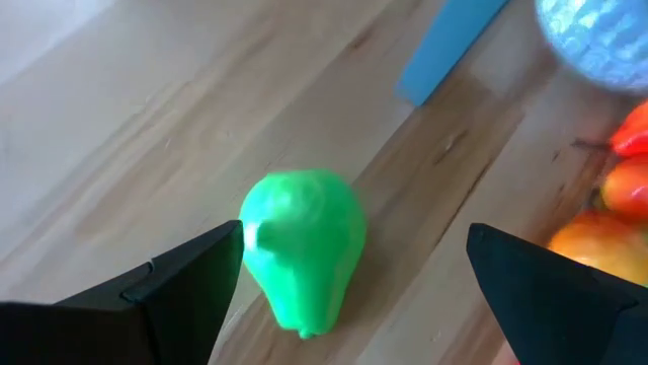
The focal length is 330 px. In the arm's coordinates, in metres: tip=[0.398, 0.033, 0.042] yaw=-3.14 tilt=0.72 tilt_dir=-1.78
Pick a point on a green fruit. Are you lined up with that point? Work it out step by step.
Green fruit: at (302, 248)
Spot straight below the gripper: (349, 247)
Gap right in the picture ≈ -0.018 m
Gap up in the picture ≈ -0.001 m
Picture right, in the arm's axes = (cos(yaw), sin(yaw)) = (cos(-3.14), sin(-3.14)) = (-1.000, -0.002)
Picture up, in the arm's axes = (-sin(yaw), cos(yaw)) = (0.002, -1.000)
Move = gap right × picture right + gap up × picture up = -0.018 × (-1.000, -0.002) + (-0.001) × (0.002, -1.000) = (0.018, 0.001) m
New position = tip + move = (0.398, 0.033) + (0.018, 0.001) = (0.416, 0.034) m
Distance to move = √(0.018² + 0.001²) = 0.018 m
Lined up (within 0.02 m)? 0.018 < 0.02, so yes
